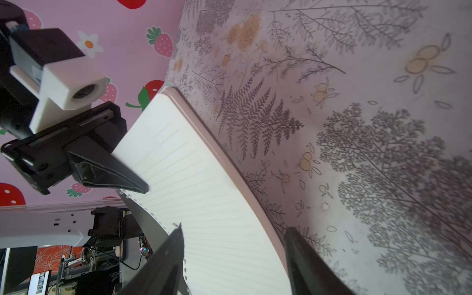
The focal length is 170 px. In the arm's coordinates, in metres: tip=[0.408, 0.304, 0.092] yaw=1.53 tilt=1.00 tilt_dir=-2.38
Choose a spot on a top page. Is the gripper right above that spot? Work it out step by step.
Top page: pixel (217, 194)
Spot straight below the gripper: (303, 215)
Offset right in the image ≈ -0.027 m
Offset up in the image ≈ 0.020 m
Image right, in the arm's axes = (cos(yaw), sin(yaw)) = (cos(1.53), sin(1.53)) = (0.041, 0.999)
Image up, in the arm's axes = (-sin(yaw), cos(yaw)) = (-0.999, 0.041)
Move = offset right * image right + offset up * image up = -0.027 * (0.041, 0.999) + 0.020 * (-0.999, 0.041) = (-0.021, -0.026) m
Target = tip + move = (0.408, 0.304) + (-0.021, -0.026) = (0.387, 0.278) m
Distance to move = sqrt((-0.021)^2 + (-0.026)^2) = 0.033 m
Lined up (within 0.02 m)? 0.033 >= 0.02, so no
